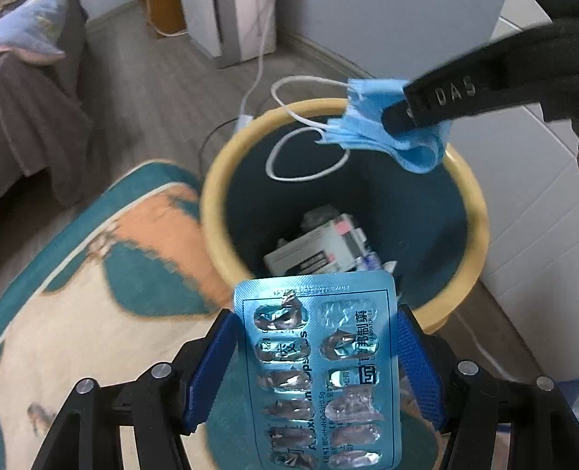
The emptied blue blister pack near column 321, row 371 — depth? 0.100 m.
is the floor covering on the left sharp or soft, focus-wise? Soft, slightly out of focus
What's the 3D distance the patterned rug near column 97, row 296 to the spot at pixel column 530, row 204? 0.531 m.
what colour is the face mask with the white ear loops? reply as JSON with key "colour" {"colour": "light blue"}
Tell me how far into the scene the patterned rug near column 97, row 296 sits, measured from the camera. 0.229 m.
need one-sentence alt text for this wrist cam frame A gripper holds a blister pack in front of an open round bin while a second gripper holds a face mask above it.
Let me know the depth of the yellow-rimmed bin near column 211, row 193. 0.236 m.
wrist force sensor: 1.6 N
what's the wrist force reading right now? The wrist force sensor reads 1.6 N.
